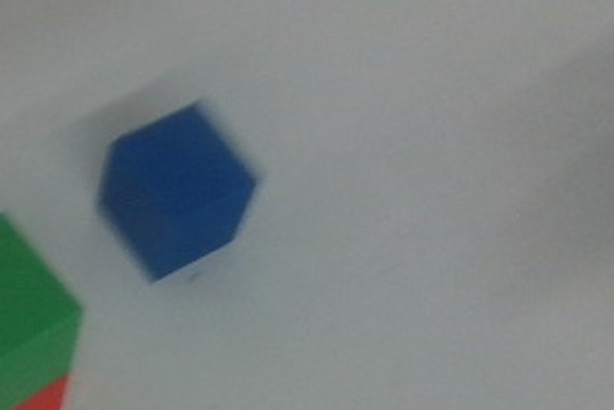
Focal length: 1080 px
Query: More than 4 cm wide: is that true of the blue cube? (Y/N)
Result: Y
